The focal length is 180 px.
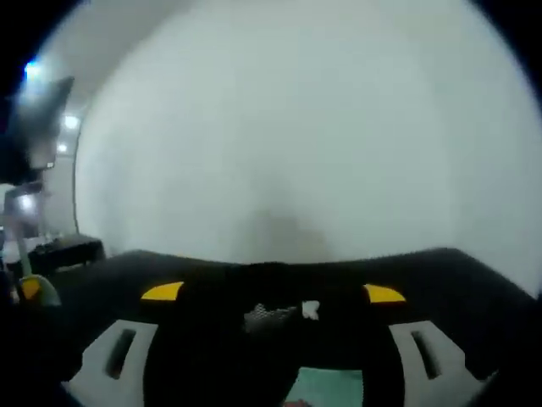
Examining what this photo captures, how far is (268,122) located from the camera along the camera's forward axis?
1.404 feet

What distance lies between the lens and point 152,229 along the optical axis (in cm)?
61.0

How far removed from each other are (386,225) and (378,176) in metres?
0.118

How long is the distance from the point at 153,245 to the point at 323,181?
69.0 centimetres

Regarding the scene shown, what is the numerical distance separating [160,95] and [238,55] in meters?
0.380

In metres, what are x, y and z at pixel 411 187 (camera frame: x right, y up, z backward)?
(0.339, 0.044, -0.338)

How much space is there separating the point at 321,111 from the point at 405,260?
1.438 feet

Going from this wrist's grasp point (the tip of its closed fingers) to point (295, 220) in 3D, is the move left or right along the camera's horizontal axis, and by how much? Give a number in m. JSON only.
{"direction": "right", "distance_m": 0.048}

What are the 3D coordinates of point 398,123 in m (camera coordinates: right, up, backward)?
(0.315, 0.205, -0.329)

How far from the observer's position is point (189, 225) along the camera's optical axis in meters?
0.539

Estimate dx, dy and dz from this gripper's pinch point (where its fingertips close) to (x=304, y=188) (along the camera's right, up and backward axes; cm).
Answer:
(6.6, 9.6, -29.3)

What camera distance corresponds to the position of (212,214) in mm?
505

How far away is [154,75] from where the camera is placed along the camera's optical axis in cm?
55.9

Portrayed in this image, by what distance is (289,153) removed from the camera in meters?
0.422

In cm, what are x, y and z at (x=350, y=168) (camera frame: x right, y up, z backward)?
(18.2, 8.7, -38.3)

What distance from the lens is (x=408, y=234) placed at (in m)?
0.349

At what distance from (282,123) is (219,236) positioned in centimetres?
35.8

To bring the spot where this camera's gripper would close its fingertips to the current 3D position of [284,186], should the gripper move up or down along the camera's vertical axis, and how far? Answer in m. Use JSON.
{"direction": "up", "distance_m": 0.103}

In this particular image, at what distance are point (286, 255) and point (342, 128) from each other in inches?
13.72

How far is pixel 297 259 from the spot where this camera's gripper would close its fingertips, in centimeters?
33.1

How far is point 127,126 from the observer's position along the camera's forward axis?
0.631m

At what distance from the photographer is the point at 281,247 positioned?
45.4cm

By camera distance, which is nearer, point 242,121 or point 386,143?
point 386,143

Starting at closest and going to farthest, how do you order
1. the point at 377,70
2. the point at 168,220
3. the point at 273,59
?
the point at 377,70 → the point at 273,59 → the point at 168,220

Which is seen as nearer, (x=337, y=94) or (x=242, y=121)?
(x=337, y=94)

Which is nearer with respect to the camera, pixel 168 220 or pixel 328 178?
pixel 328 178

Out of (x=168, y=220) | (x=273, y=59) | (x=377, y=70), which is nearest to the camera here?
(x=377, y=70)
